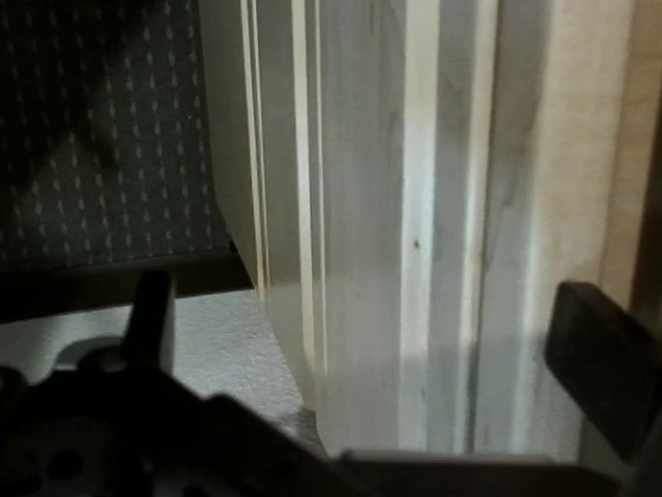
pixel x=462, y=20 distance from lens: 17.3cm
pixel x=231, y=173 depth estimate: 62.0cm
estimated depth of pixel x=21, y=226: 80.8cm
